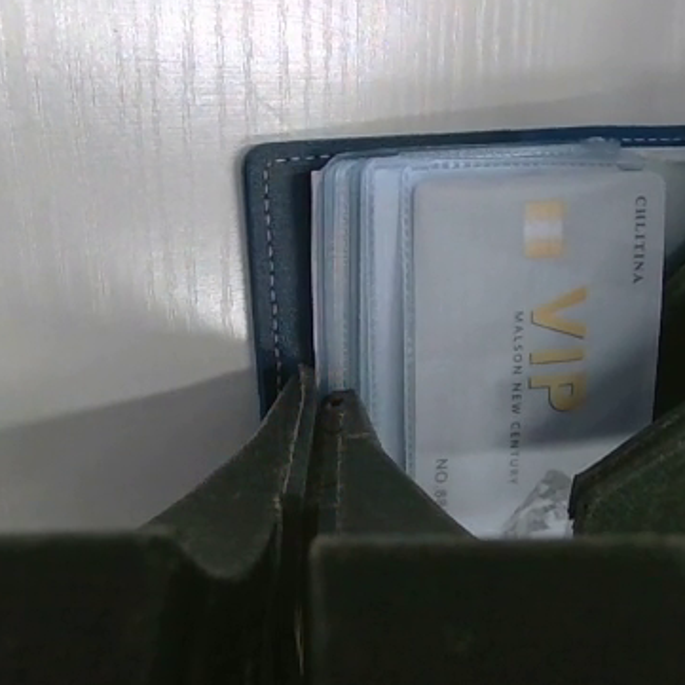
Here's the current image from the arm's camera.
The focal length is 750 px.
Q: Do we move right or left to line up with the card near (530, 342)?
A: right
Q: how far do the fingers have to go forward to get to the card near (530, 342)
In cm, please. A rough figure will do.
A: 1 centimetre
